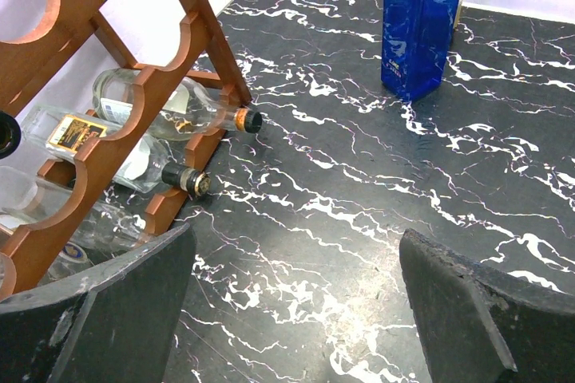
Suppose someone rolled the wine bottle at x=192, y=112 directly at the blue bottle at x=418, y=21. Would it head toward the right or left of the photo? right
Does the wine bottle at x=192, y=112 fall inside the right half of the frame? no
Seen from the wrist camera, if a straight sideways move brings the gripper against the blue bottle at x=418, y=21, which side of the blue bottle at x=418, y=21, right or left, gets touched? left
